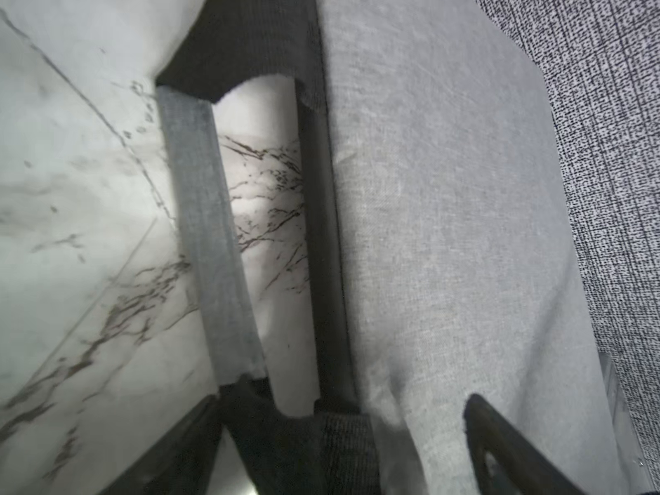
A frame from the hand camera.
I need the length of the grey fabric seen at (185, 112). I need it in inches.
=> 3.8 in.
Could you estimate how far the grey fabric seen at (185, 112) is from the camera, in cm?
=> 9.9 cm.
